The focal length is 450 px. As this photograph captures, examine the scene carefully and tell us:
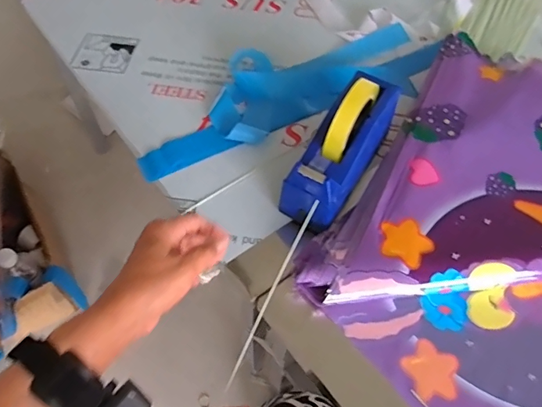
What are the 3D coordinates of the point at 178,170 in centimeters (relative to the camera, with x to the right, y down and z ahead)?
(-12.8, -4.6, 61.2)

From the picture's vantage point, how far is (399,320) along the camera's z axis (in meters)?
0.509

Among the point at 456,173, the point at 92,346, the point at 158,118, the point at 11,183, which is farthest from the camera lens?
the point at 11,183

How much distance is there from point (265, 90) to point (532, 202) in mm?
401

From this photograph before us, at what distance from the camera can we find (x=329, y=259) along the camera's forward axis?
506 millimetres

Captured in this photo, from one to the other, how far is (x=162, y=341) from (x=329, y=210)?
0.570 metres

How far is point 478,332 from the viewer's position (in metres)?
0.505

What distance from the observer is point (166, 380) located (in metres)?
0.902

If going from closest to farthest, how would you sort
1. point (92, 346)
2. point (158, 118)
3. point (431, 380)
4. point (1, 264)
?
point (92, 346) → point (431, 380) → point (158, 118) → point (1, 264)

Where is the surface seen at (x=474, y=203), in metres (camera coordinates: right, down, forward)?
(0.249, 0.000, 0.547)

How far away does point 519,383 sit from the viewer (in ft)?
1.556

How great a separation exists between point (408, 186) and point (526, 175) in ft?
0.511

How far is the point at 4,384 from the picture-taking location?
29.3cm

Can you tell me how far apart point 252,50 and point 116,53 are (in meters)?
0.229

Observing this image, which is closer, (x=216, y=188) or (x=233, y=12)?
(x=216, y=188)

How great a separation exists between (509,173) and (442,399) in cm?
29.2

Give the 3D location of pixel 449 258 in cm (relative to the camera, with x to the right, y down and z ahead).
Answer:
(20.3, 6.2, 50.7)

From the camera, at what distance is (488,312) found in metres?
0.516

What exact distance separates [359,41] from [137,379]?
0.768 metres

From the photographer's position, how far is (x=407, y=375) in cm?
47.0

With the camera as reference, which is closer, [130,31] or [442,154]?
[442,154]

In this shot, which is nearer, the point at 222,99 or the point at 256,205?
the point at 256,205

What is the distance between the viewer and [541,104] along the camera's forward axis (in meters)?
0.615
